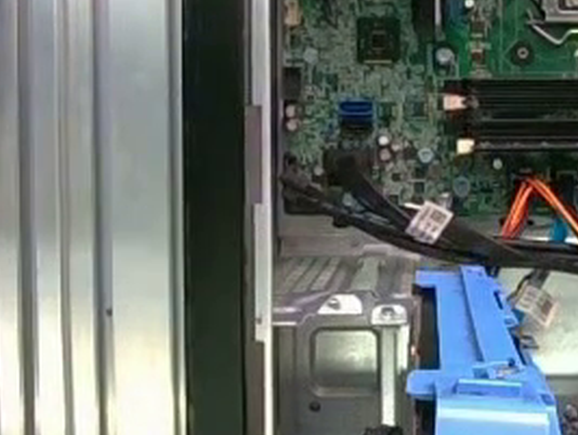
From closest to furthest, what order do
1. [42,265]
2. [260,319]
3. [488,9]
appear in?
[260,319] → [488,9] → [42,265]

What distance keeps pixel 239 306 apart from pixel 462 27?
0.662 ft

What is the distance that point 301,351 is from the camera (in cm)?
45.0

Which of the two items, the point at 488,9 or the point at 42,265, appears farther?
the point at 42,265

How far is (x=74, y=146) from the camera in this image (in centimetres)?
46.1

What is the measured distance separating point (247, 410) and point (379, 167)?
0.554 ft

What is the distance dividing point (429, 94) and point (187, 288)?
184 millimetres

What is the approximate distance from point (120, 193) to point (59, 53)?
79 mm

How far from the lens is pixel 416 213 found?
1.177 ft

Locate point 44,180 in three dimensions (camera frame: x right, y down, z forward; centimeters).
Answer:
(-12.4, -2.0, 46.5)

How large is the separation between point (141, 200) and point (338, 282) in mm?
145

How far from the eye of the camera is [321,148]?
0.42 meters

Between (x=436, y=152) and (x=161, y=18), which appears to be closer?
(x=436, y=152)

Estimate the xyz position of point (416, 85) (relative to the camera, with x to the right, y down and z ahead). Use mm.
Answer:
(62, -65, 413)

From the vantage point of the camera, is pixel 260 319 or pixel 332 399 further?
pixel 332 399

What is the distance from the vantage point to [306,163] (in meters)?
0.42

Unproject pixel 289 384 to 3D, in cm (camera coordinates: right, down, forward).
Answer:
(0.1, 8.4, 45.2)

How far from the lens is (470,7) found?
398 millimetres

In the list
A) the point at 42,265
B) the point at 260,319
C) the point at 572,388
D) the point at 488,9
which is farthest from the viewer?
the point at 42,265

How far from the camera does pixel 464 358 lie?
0.16 m

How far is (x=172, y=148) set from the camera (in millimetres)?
451

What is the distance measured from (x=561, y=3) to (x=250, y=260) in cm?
21.7

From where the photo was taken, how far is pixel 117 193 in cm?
45.9
